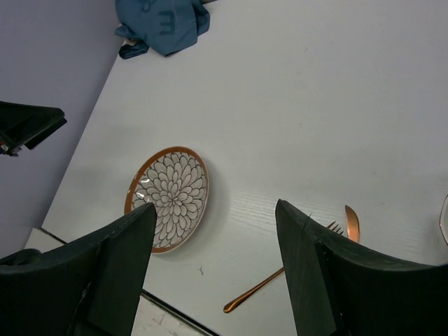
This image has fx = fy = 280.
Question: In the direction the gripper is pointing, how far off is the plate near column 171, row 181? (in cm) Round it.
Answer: About 26 centimeters.

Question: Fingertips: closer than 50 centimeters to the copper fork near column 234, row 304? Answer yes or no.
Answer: Yes.

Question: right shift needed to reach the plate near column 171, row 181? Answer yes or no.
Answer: No.

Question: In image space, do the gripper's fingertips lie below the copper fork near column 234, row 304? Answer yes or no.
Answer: No.

